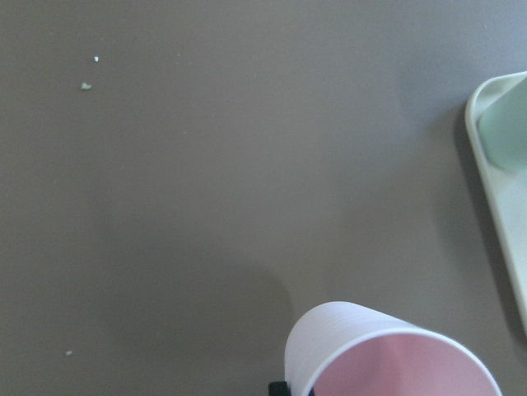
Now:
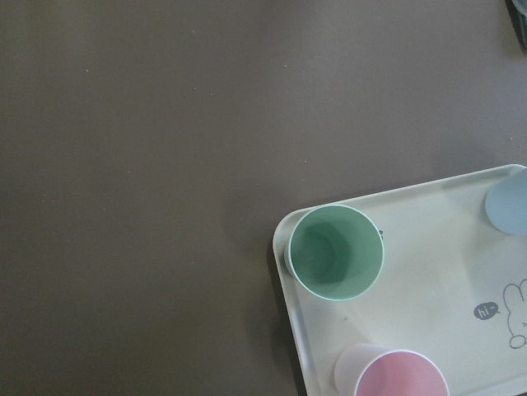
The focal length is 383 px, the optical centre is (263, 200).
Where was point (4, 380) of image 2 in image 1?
[164, 288]
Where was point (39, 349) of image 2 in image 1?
[205, 245]
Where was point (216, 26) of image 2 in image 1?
out of view
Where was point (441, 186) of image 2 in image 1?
out of view
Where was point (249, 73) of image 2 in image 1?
out of view
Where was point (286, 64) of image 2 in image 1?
out of view
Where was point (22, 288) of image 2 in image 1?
[175, 166]
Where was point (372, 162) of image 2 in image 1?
out of view
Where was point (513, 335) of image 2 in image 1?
out of view
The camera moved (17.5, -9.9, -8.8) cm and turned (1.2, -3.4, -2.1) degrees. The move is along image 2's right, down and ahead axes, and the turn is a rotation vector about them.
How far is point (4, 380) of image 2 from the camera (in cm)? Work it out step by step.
Match in image 1: (164, 288)
Lens distortion: small
Corrected for the turn = (164, 288) rotated by (-1.2, 3.4, 2.1) degrees = (184, 292)
Shift in x = 184 − 4 = 180 px
Pixels from centre = 184 − 263 = -79 px
Depth = (focal length × move right − pixels from centre × move ahead) / shift = (383 × 17.5 − (-79) × (-8.8)) / 180 = (6702.5 − 695.2) / 180 = 6007.3 / 180 = 33.4 cm
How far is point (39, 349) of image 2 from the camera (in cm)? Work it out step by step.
Match in image 1: (205, 245)
Lens distortion: small
Corrected for the turn = (205, 245) rotated by (-1.2, 3.4, 2.1) degrees = (226, 251)
Shift in x = 226 − 39 = 187 px
Pixels from centre = 226 − 263 = -37 px
Depth = (focal length × move right − pixels from centre × move ahead) / shift = (383 × 17.5 − (-37) × (-8.8)) / 187 = (6702.5 − 325.6) / 187 = 6376.9 / 187 = 34.1 cm
